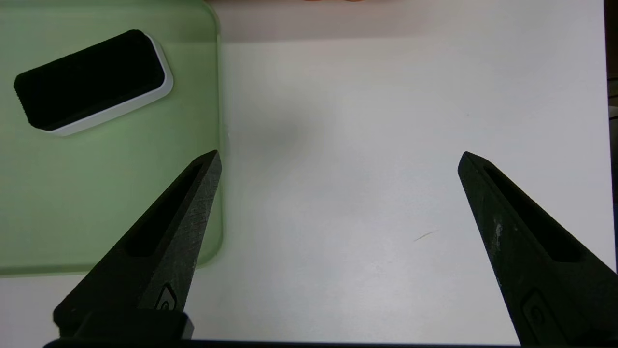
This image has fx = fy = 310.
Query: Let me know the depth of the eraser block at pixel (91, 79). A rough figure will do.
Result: roughly 11 in
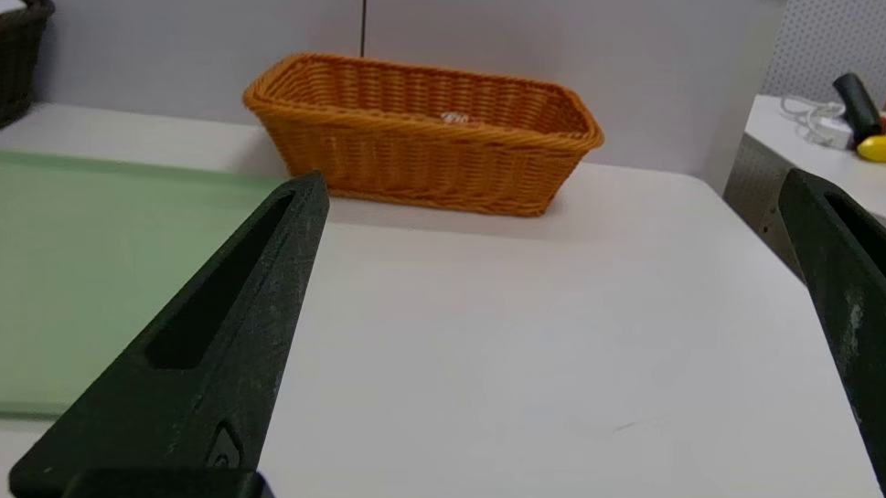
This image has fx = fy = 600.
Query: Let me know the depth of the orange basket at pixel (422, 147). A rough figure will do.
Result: roughly 18 in
